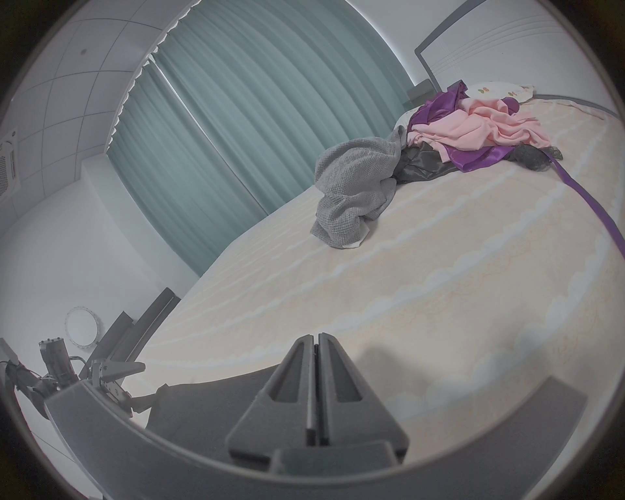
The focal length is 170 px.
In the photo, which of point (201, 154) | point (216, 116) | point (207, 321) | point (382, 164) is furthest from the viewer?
point (201, 154)

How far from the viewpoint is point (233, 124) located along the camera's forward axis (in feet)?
3.83

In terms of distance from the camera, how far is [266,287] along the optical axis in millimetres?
285

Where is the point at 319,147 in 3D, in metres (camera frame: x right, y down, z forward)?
(0.057, -0.836, 1.250)

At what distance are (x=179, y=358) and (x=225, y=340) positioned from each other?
0.18 metres

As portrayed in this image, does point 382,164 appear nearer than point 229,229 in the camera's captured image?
Yes

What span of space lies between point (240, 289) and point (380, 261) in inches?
12.22

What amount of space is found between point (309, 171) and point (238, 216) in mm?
876

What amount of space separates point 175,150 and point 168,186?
0.46 m

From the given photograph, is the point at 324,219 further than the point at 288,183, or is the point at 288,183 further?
the point at 288,183

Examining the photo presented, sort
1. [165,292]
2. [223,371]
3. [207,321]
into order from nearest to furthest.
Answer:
[223,371], [207,321], [165,292]

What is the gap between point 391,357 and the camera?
3.66 inches

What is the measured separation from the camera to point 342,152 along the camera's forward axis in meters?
0.27

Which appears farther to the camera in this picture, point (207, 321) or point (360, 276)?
point (207, 321)

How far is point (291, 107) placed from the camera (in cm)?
107.9

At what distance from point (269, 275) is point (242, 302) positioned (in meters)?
0.07

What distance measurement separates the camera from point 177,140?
4.078 feet

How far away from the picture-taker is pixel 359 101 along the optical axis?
1.01 m

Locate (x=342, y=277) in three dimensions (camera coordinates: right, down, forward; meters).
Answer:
(0.035, 0.031, 0.190)

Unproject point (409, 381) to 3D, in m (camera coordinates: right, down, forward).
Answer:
(0.057, 0.076, 0.075)

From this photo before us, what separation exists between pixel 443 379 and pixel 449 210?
0.564 feet

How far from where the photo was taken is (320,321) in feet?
0.51

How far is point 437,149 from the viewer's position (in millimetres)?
224
